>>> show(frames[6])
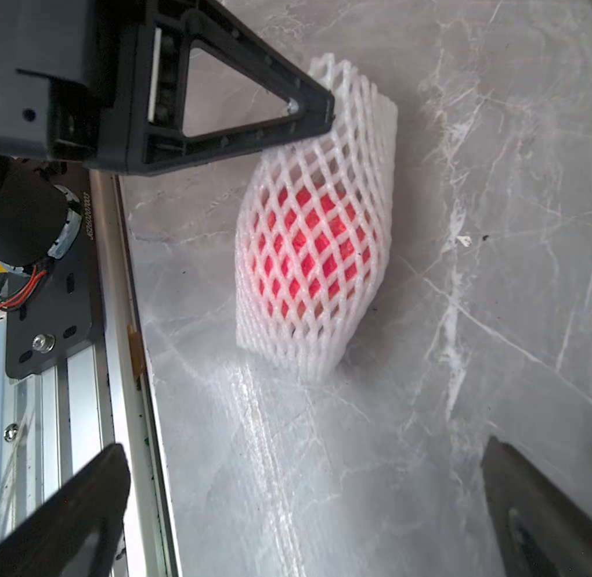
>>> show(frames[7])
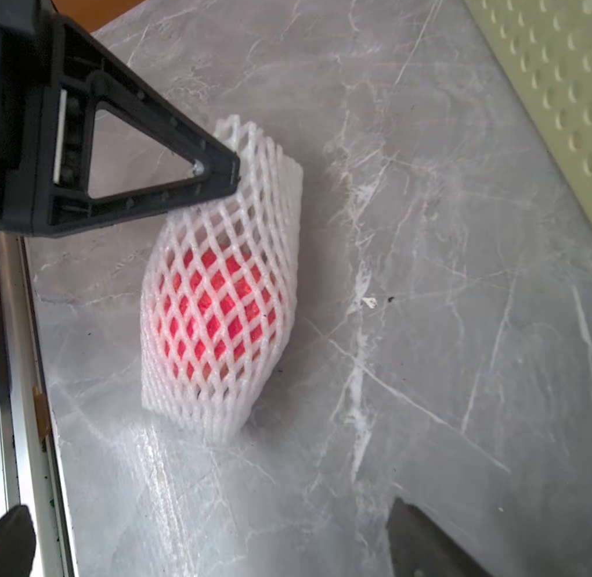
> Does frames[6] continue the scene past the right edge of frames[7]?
no
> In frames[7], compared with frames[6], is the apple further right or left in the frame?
left
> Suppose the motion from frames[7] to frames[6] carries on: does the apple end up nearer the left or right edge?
right
